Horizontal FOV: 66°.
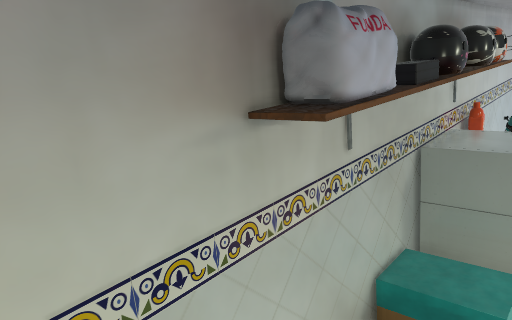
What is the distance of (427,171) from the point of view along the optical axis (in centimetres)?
219.9

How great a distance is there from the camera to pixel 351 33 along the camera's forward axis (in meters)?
1.066

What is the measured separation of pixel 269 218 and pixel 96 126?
0.639m

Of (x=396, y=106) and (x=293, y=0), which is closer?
(x=293, y=0)

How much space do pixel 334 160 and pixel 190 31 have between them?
806 millimetres

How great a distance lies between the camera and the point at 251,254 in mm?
1215

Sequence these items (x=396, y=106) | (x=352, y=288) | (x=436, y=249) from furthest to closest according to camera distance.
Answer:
(x=436, y=249) > (x=396, y=106) > (x=352, y=288)

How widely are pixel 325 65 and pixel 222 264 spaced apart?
0.622 m

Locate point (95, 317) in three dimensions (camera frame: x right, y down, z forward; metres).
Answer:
(-0.343, 0.336, 0.846)

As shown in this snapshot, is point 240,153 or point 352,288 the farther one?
point 352,288

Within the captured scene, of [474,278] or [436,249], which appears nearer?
[474,278]

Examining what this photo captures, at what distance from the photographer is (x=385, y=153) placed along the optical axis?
1.890m

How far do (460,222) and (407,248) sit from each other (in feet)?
1.027

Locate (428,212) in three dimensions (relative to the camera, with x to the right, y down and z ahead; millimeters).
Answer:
(980, 298, 2252)

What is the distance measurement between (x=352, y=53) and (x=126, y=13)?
23.35 inches

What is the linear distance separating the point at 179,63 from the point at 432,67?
111.1 cm

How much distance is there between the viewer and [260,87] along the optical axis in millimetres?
1177

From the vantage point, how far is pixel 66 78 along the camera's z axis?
2.484 ft

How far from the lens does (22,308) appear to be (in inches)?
29.03

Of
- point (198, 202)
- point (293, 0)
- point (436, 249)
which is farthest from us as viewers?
point (436, 249)

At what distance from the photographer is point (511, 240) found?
2003 mm

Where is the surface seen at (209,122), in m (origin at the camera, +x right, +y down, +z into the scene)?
(-0.122, -0.098, 1.040)

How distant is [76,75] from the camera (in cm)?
77.1
